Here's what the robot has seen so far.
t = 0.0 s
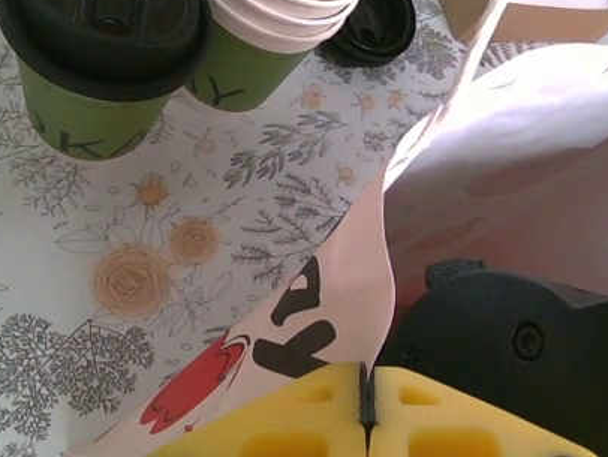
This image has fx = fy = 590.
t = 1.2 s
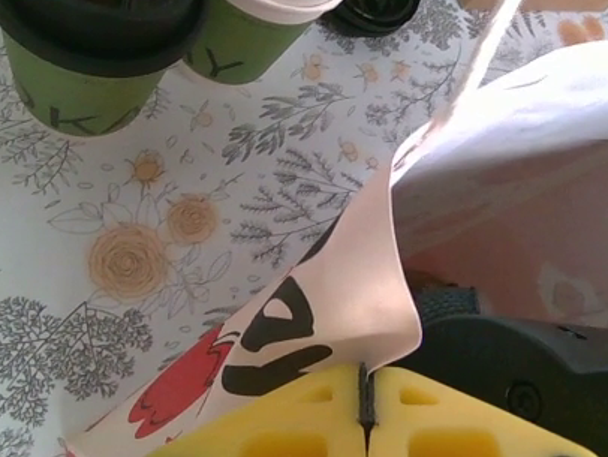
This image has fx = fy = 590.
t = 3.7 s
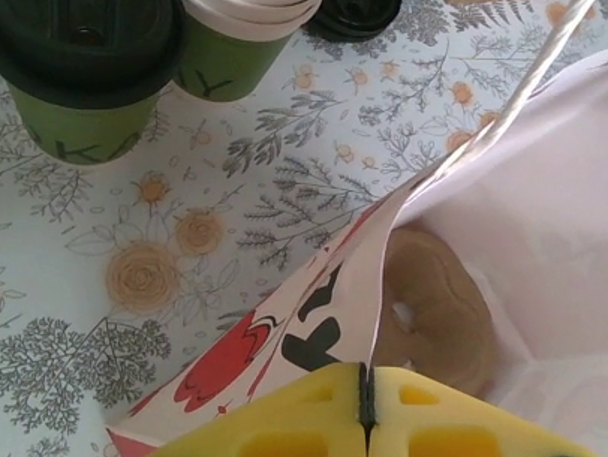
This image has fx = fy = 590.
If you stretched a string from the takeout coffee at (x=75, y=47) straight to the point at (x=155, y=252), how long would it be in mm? Around 142 mm.
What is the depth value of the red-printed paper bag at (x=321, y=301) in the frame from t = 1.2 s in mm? Around 112 mm.
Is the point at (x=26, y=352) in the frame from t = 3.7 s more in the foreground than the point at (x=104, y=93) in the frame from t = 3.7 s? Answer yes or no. No.
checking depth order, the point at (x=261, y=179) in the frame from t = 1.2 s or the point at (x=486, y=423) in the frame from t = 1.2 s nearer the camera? The point at (x=486, y=423) in the frame from t = 1.2 s.
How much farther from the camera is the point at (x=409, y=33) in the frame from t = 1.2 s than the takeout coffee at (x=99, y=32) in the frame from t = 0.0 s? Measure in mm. 209 mm.
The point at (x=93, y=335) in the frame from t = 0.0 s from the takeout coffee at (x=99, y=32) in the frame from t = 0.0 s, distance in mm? Around 157 mm.
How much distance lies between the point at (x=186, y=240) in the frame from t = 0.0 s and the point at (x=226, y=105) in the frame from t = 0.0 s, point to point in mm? Around 88 mm.
